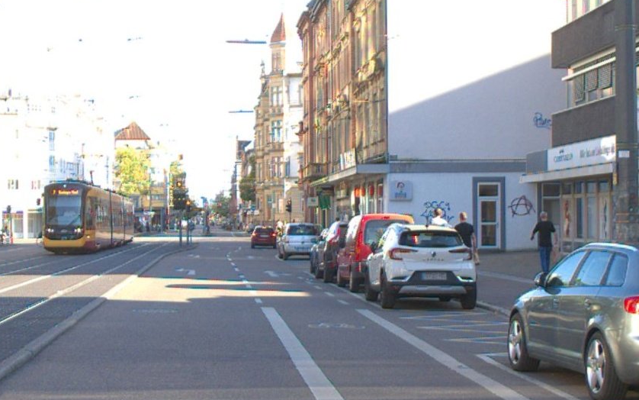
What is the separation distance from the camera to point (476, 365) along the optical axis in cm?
1447

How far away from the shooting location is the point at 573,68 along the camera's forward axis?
153ft

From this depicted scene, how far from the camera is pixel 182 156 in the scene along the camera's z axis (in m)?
78.1

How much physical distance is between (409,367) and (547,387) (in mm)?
2074

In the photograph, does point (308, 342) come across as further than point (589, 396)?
Yes

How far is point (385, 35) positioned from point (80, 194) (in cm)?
1697

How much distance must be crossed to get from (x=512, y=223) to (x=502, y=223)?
42 centimetres

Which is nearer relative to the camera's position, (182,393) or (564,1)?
(182,393)

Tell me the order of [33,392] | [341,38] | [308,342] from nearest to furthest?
[33,392]
[308,342]
[341,38]

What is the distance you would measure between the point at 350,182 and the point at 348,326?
4486 cm

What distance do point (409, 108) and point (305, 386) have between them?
4331 cm

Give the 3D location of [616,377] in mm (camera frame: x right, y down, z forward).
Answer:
(2609, 1489, 10997)

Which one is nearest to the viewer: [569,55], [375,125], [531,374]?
[531,374]

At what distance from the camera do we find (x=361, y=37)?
63.3 metres

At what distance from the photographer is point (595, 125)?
141ft

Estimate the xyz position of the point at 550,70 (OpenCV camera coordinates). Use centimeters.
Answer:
(1020, -545, 5519)

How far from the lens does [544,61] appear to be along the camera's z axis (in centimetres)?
5515

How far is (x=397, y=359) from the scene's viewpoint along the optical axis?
14883mm

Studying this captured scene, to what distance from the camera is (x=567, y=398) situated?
11518 millimetres

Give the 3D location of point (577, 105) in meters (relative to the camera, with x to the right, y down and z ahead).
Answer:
(9.56, -3.33, 46.46)

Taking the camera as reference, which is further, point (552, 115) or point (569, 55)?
point (552, 115)

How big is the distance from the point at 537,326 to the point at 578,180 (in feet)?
103

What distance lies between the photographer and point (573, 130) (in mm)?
45426
